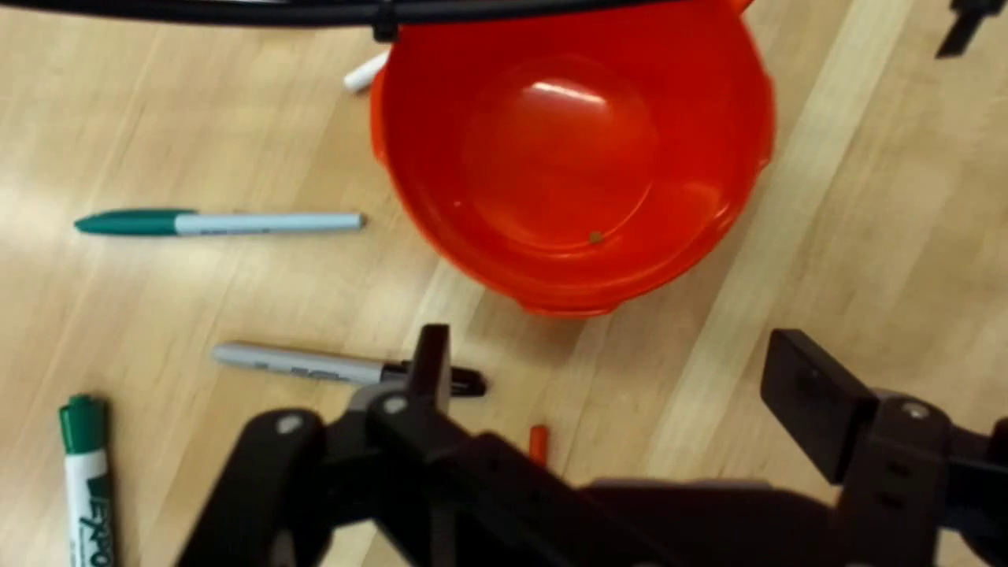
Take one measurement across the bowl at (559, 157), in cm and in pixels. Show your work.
Physical size ~ 14.8 cm
Edges: (390, 181), (774, 145)
Apparent size = sqrt((774 - 390)**2 + (181 - 145)**2) = 386 px
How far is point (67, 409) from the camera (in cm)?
28.8
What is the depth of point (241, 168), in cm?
29.7
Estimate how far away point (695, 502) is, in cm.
9.1
